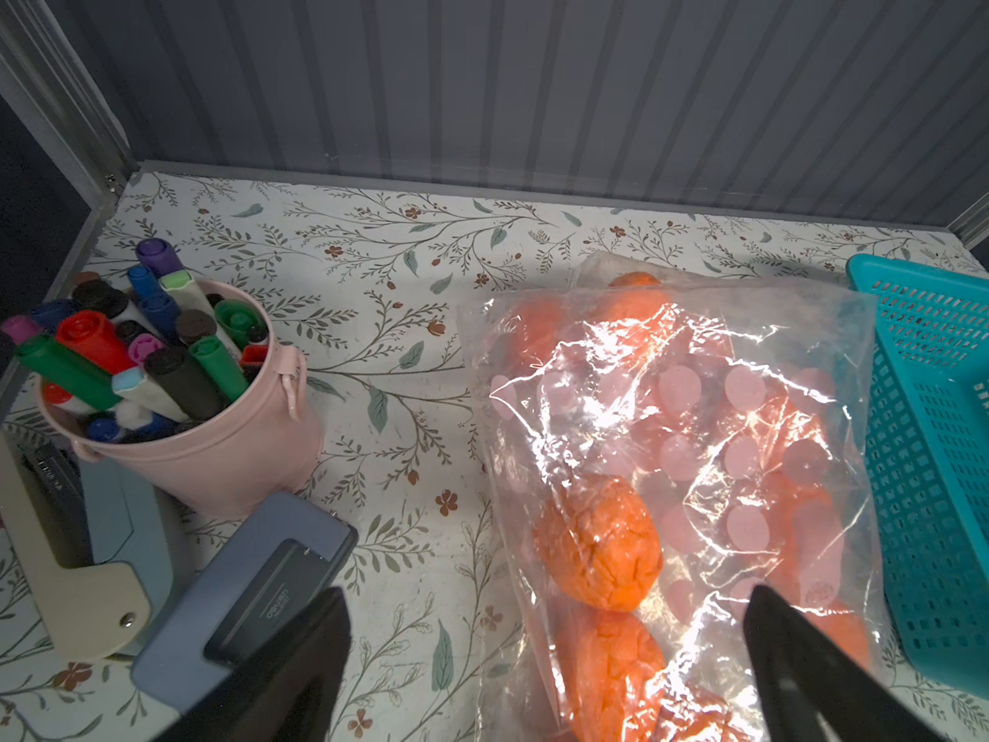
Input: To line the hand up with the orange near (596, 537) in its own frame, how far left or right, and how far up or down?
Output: Right 23 mm, then down 61 mm.
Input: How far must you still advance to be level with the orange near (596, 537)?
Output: 75 mm.
